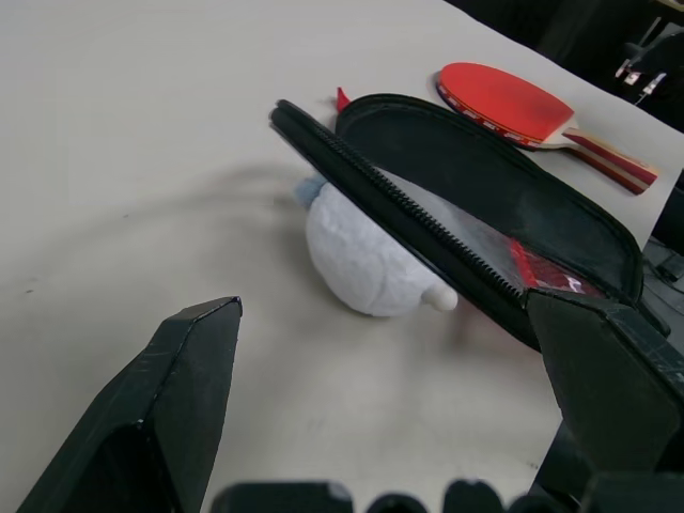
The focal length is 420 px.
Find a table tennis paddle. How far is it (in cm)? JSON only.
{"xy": [530, 104], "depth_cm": 44.7}
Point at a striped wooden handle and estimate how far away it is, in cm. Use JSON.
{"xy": [635, 175], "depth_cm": 40.8}
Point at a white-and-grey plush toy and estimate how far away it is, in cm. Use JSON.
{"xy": [364, 266], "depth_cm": 18.6}
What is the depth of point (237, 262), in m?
0.218
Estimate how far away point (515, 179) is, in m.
0.341
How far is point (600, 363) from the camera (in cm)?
7.4
